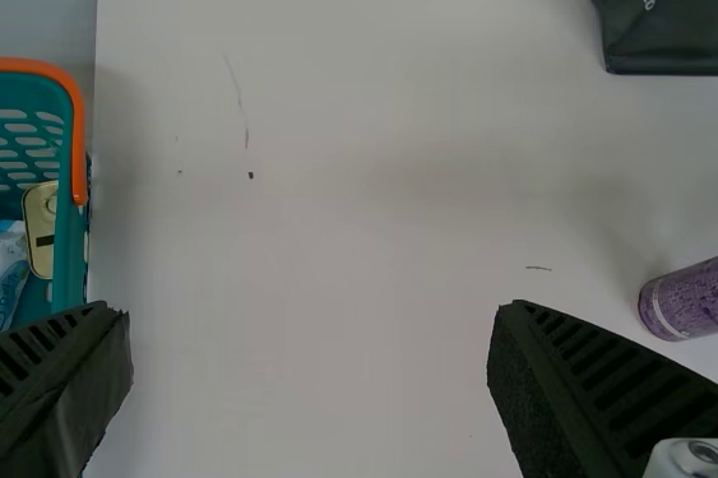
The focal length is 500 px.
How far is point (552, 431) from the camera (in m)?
0.081
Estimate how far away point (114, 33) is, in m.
0.436
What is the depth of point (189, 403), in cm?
36.5
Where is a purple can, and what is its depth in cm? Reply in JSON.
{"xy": [707, 300], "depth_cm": 35.7}
